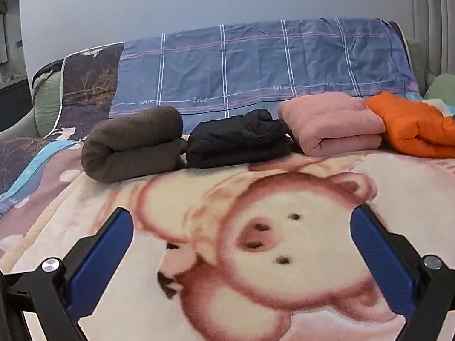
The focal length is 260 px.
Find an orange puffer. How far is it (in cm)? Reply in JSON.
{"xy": [418, 130], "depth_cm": 49.6}
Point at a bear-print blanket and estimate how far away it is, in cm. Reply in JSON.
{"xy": [269, 240], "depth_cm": 35.3}
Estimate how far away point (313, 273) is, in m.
0.288
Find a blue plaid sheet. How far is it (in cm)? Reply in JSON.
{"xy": [264, 70], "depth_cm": 120.4}
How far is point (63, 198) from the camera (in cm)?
52.9
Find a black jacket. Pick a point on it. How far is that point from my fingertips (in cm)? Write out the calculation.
Where the fingertips would meet: at (245, 204), depth ~ 13.1 cm
Black jacket: at (239, 143), depth ~ 56.7 cm
Forward = object depth - fingertip depth = 56.7 - 13.1 = 43.6 cm
Right of the fingertips ~ -1.5 cm
Down from the fingertips ~ -1.8 cm
Total distance = sqrt(forward**2 + right**2 + down**2) = sqrt(43.6**2 + (-1.5)**2 + (-1.8)**2) = 43.7 cm
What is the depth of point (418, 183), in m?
0.406
